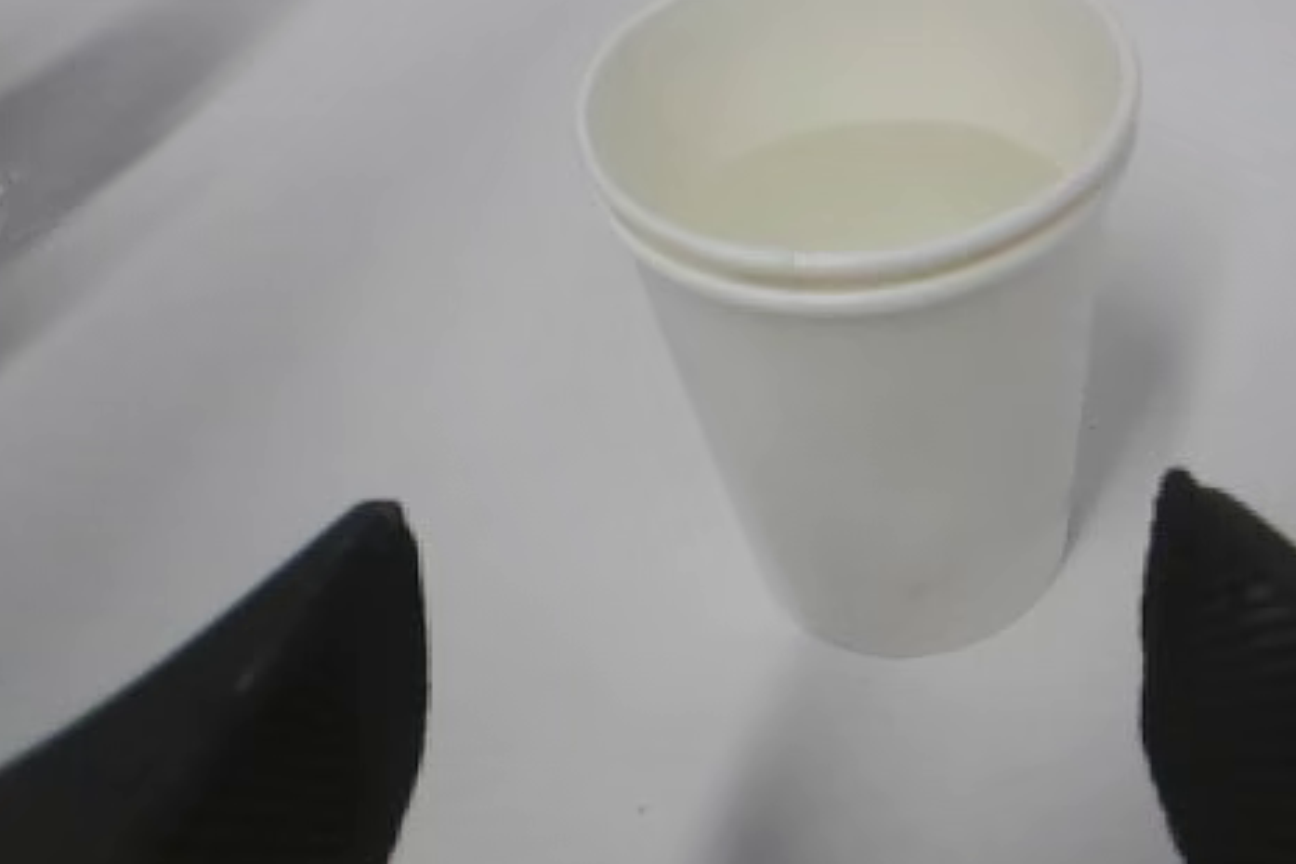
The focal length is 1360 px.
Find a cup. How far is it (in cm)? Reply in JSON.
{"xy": [859, 146], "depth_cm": 22.5}
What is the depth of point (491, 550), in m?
0.248
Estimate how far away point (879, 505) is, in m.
0.191
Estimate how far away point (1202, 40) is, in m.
0.334
